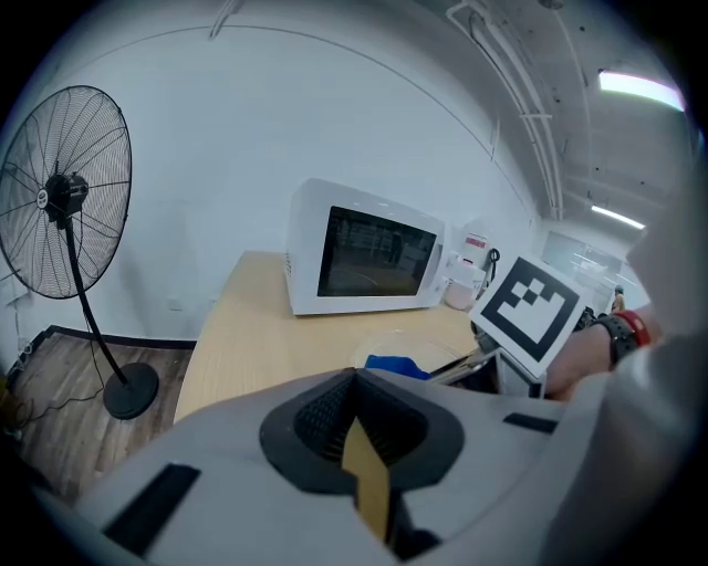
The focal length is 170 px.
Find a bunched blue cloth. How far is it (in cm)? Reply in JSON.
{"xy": [392, 364], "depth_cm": 17.3}
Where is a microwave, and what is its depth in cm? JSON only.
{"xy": [365, 252], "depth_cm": 32.1}
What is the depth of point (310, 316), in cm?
34.4
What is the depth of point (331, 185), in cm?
23.9
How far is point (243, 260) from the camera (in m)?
0.60
